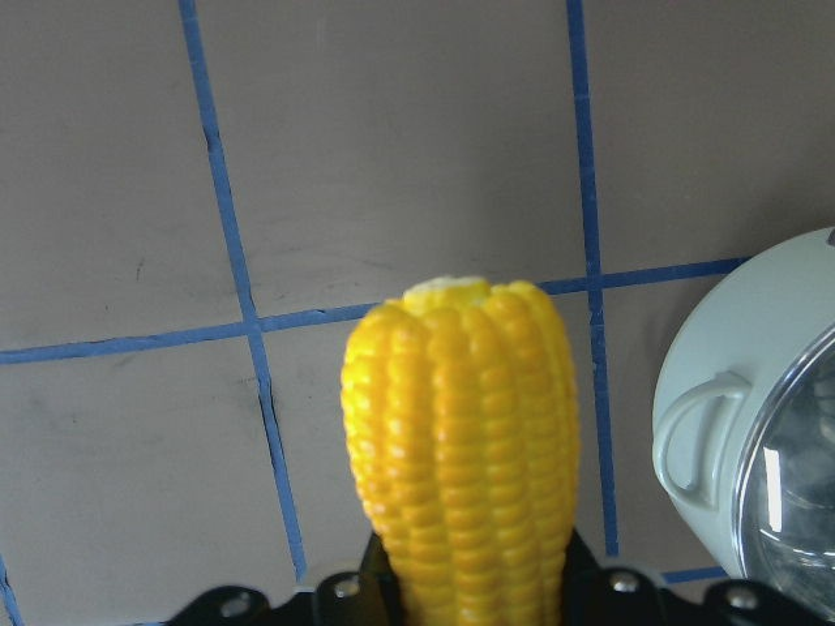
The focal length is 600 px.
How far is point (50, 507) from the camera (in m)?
0.462
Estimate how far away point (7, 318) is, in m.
0.427
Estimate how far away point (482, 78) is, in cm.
38.4
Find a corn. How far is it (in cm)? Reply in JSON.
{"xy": [462, 431], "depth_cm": 10.9}
